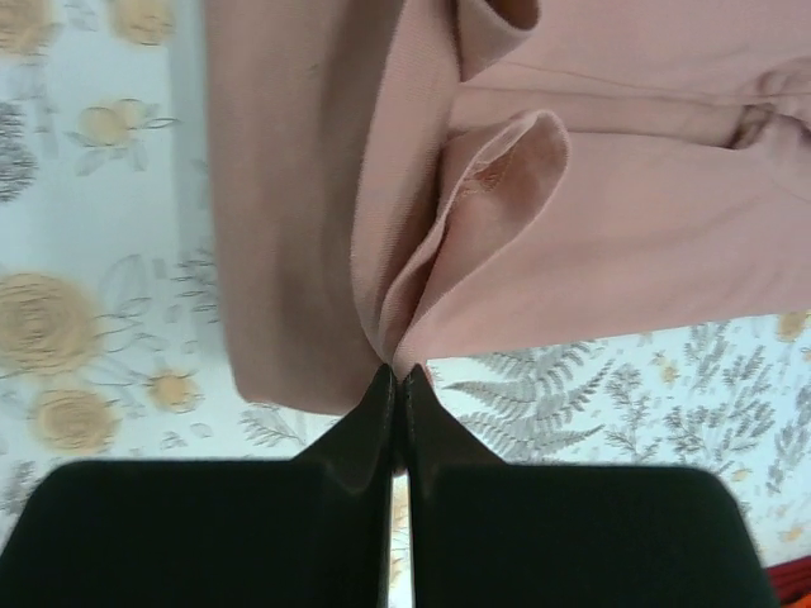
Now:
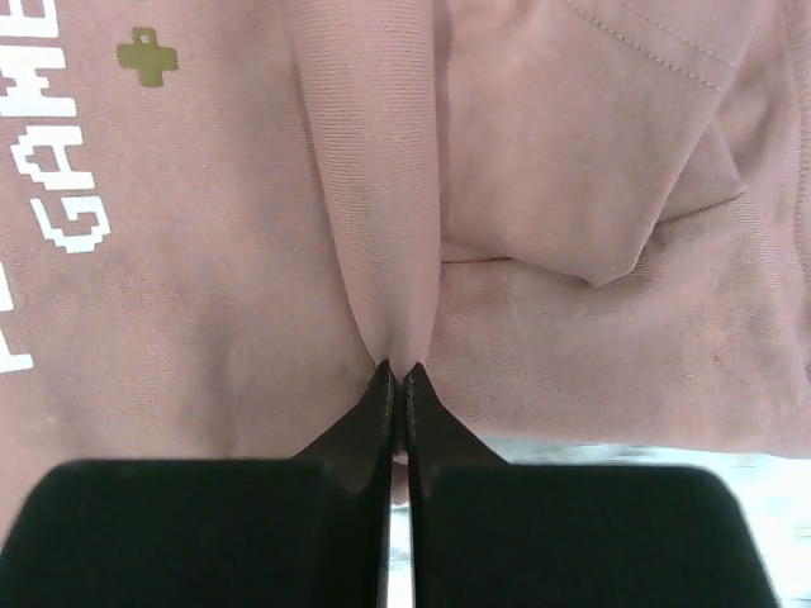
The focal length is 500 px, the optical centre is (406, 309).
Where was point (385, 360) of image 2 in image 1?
moved
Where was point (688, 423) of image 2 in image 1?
[605, 306]
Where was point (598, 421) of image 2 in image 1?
[563, 305]
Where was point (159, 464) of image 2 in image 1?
on the gripper
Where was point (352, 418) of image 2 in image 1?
on the gripper
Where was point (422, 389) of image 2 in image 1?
on the gripper
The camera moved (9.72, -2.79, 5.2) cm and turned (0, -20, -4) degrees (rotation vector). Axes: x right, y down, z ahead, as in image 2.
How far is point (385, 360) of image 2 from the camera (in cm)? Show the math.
In image 1: it moved, so can't triangulate
Estimated depth ≈ 13.9 cm
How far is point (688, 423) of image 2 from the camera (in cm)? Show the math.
In image 1: (605, 306)
Lens distortion: small
With the camera's turn undone = (605, 306) rotated by (0, 20, 4) degrees = (851, 330)
Disparity in x = 851 - 688 = 163 px
Pixels from centre = 851 - 406 = 445 px
Depth = (focal length × move right - pixels from centre × move ahead) / disparity = (500 × 9.72 - 445 × 5.2) / 163 = (4860 - 2314) / 163 = 2546 / 163 = 15.6 cm
